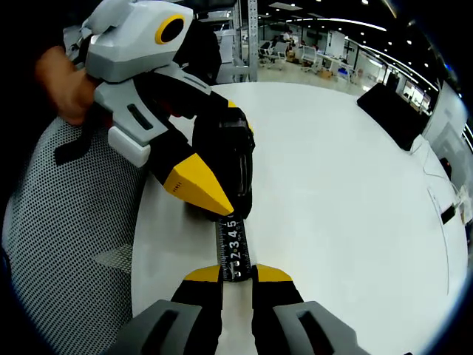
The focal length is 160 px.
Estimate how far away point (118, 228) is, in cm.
14.9
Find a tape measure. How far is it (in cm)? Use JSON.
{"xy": [232, 245], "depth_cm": 11.9}
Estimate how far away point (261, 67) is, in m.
2.667
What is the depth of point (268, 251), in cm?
13.5
